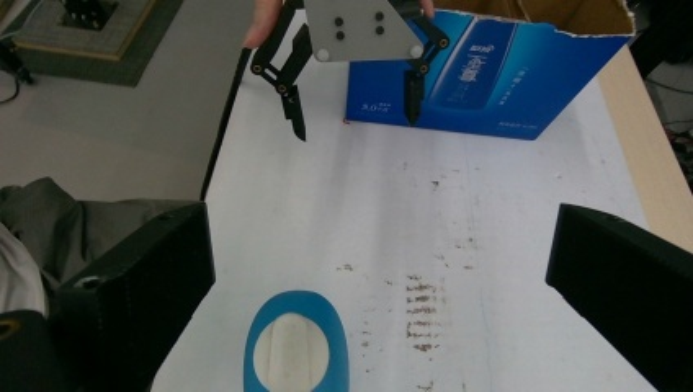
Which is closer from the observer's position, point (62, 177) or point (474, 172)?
point (474, 172)

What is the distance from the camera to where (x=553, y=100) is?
387mm

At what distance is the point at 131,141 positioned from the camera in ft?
3.934

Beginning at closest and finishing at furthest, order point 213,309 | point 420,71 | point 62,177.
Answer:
point 420,71 → point 213,309 → point 62,177

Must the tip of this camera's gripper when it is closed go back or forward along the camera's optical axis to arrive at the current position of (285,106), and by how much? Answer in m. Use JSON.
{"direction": "forward", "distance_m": 0.162}

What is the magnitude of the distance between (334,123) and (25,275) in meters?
0.396

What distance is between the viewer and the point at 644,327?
7.0 cm

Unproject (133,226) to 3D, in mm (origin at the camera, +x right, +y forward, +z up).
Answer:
(-279, 464, -40)

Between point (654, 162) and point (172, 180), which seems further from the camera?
point (172, 180)

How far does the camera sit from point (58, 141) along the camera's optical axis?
46.96 inches

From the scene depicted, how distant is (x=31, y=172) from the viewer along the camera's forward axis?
1.139 m

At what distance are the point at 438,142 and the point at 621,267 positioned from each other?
38.4 centimetres

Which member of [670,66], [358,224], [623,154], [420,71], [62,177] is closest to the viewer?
[420,71]

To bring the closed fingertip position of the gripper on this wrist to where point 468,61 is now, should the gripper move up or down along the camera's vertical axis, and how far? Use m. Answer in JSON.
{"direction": "up", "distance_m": 0.140}

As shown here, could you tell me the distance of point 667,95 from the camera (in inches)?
54.67

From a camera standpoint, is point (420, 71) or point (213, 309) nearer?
point (420, 71)

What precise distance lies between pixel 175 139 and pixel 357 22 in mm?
1169

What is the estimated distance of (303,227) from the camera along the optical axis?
1.266 ft

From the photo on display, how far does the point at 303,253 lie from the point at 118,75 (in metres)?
1.348

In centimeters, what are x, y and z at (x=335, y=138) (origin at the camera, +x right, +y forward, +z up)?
(-1.2, 44.2, 7.1)

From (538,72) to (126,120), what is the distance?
1314 millimetres

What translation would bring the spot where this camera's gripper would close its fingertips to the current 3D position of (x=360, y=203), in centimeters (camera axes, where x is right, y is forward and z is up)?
(0.7, 28.9, -0.2)

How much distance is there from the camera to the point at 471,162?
0.433 meters

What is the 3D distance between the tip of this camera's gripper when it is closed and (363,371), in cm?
26.0

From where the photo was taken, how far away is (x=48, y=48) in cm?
134.0

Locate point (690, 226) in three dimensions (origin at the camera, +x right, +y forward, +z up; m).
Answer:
(0.410, 0.420, -0.037)

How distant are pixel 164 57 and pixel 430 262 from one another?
141.5 cm
